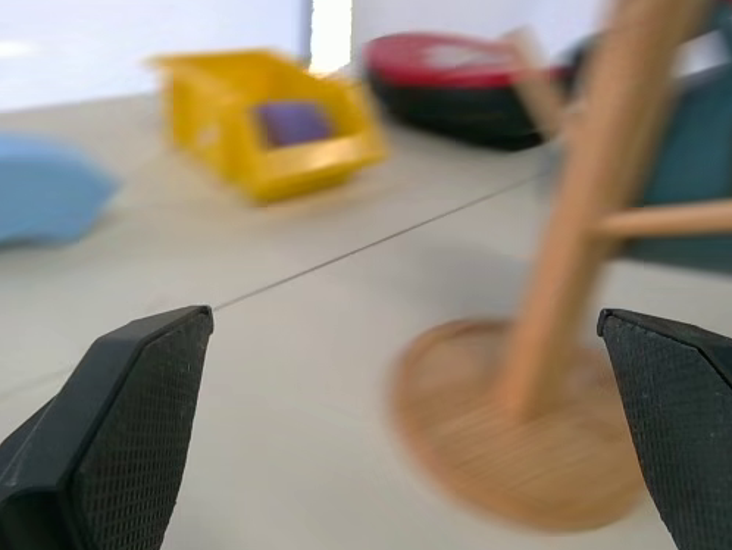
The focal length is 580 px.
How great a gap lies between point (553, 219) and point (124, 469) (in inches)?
7.27

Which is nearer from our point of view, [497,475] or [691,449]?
[691,449]

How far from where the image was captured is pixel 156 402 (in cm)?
7.7

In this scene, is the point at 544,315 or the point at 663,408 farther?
the point at 544,315

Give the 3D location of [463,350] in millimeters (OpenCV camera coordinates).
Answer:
(52, 40, 309)

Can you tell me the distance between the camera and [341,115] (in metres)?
0.49

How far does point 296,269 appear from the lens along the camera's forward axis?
0.38 metres

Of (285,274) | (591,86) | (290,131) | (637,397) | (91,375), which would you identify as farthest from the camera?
(290,131)

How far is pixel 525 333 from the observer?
0.799 ft

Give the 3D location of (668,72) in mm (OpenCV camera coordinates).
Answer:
(96, -64, 183)

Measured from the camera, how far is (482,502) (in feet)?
0.77

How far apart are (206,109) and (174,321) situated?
40.4 centimetres

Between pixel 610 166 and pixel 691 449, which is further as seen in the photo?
pixel 610 166

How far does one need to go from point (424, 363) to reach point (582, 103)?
14.9 centimetres

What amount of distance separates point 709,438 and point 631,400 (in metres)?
0.02

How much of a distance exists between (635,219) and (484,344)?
13.6 centimetres

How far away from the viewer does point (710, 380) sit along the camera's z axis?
0.07 meters

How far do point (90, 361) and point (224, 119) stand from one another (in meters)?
0.39

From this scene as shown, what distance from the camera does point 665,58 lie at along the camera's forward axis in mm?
180

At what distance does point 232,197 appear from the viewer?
18.17 inches

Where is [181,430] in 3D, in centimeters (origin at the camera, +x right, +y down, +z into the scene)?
(-2.8, 2.3, 8.6)

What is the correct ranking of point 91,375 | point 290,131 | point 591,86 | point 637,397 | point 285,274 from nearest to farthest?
point 91,375 → point 637,397 → point 591,86 → point 285,274 → point 290,131

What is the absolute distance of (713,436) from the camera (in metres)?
0.07
